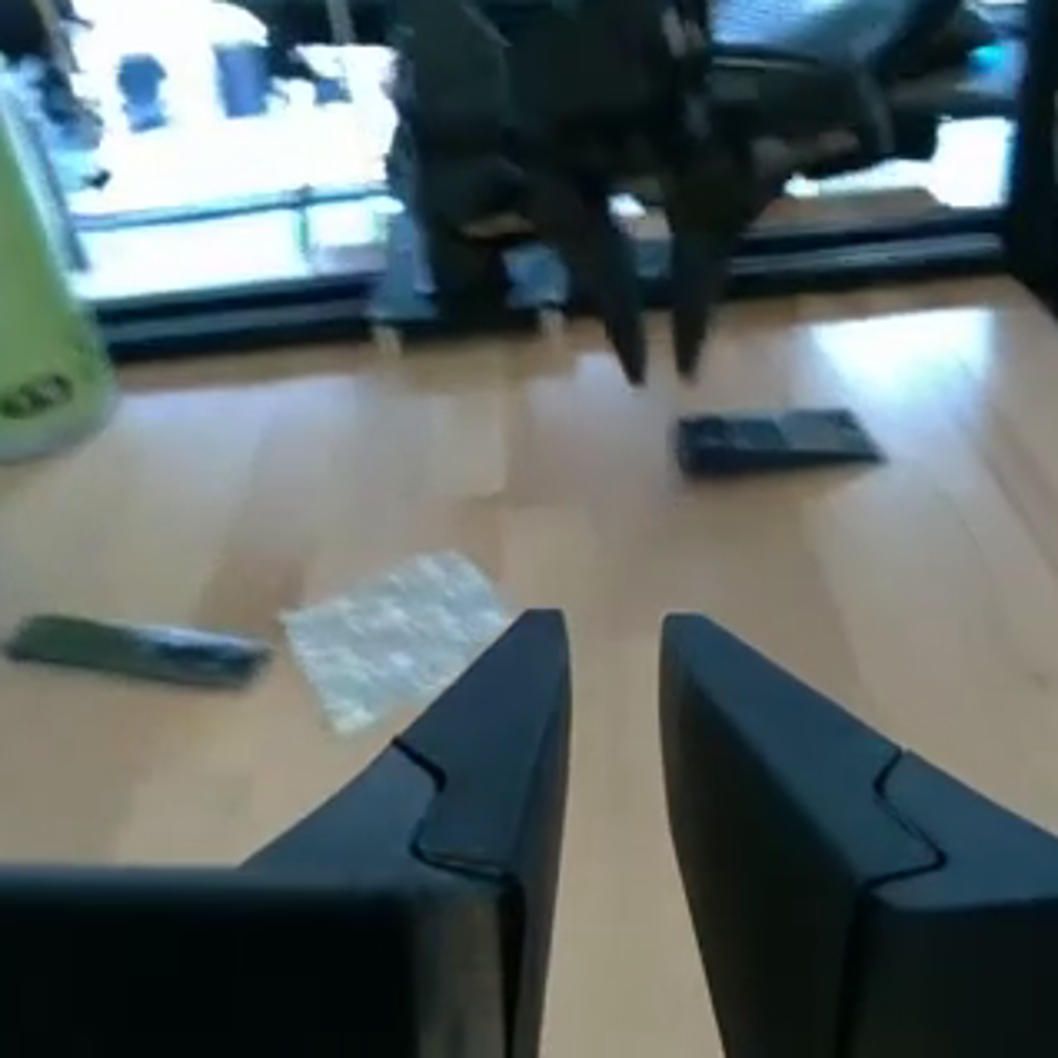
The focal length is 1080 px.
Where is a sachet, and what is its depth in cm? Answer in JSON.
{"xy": [138, 650], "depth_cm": 47.6}
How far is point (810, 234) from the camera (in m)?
0.728
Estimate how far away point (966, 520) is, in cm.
48.9
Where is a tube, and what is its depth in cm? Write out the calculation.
Position in the image: (783, 440)
Edges: (676, 447), (869, 438)
Size in pixels = √((869 - 676)² + (447 - 438)²) = 193 px
Actual size ≈ 10.0 cm
Depth = focal length · actual size / size in pixels = 1080 · 10.0 / 193 = 56.0 cm
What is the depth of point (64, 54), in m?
2.040
